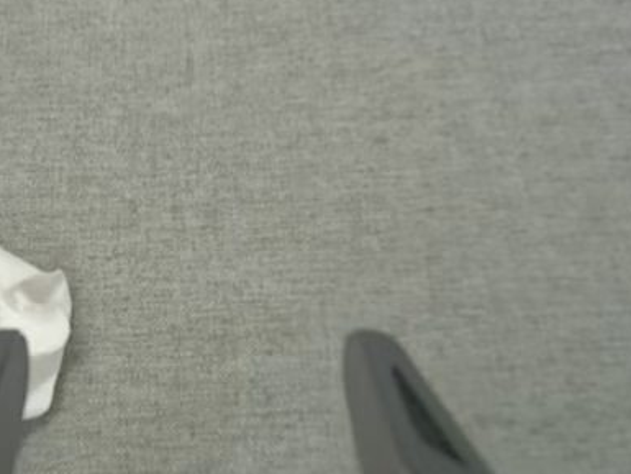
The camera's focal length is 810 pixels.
camera-to-surface at column 525, row 448 distance	16.6 centimetres
the surface at column 433, row 107 depth estimate	20.6 centimetres
Euclidean the surface at column 525, row 448–the surface at column 236, row 20	12.7 centimetres
estimated depth of the surface at column 290, row 289	17.7 centimetres
depth of the surface at column 225, row 143	19.5 centimetres
the surface at column 12, row 146 camera depth	19.0 centimetres
the surface at column 236, row 20 distance from lens	21.5 centimetres
the surface at column 562, row 379 depth (from camera)	17.4 centimetres
